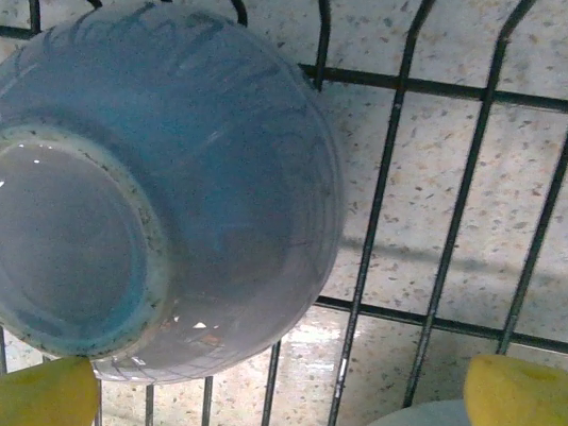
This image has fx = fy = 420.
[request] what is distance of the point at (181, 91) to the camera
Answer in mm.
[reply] Estimated at 87 mm.
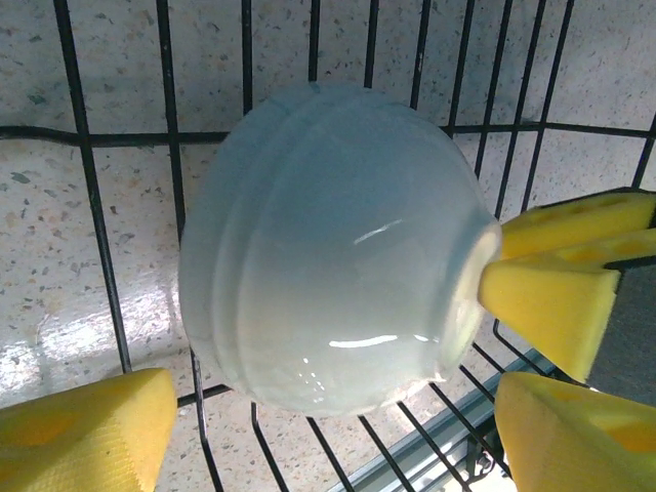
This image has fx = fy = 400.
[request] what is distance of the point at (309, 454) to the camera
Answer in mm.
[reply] Estimated at 257 mm.
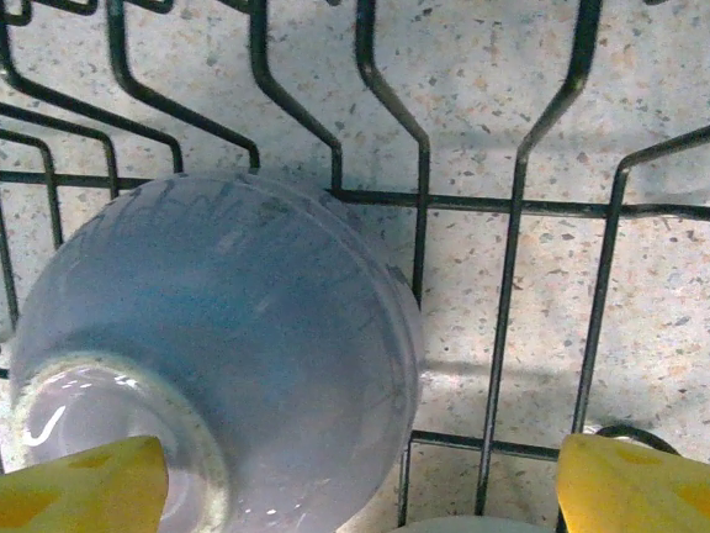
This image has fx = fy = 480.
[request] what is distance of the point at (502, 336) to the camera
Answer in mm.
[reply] Estimated at 161 mm.
